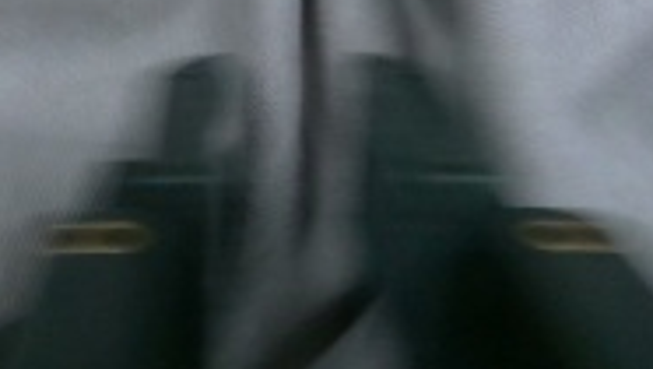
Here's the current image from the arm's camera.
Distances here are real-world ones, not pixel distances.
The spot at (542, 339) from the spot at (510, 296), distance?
0.006 meters
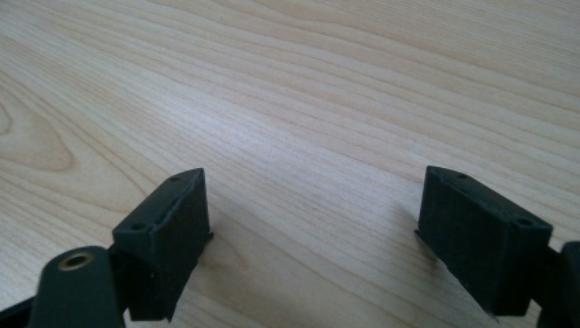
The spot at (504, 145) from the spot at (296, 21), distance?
0.119 meters
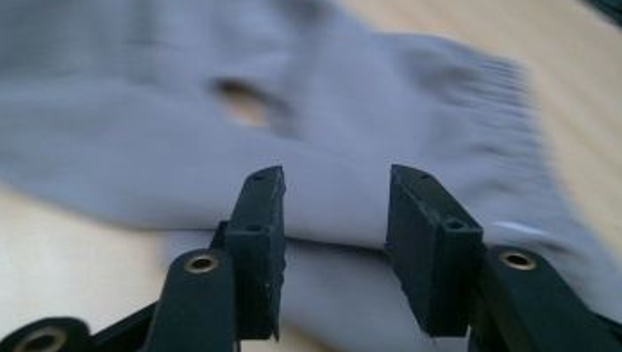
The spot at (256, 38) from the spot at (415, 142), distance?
0.125 meters
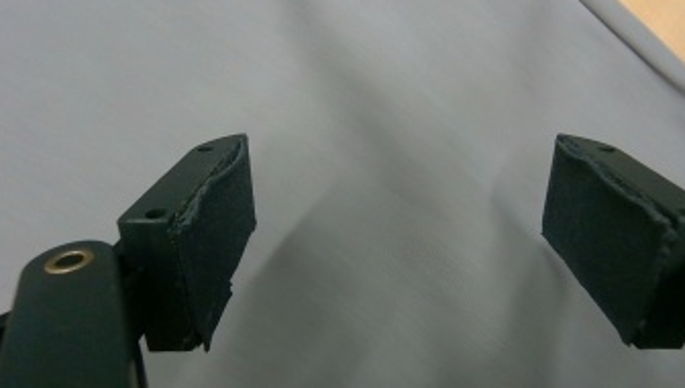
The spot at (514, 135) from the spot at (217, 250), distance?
0.108 meters
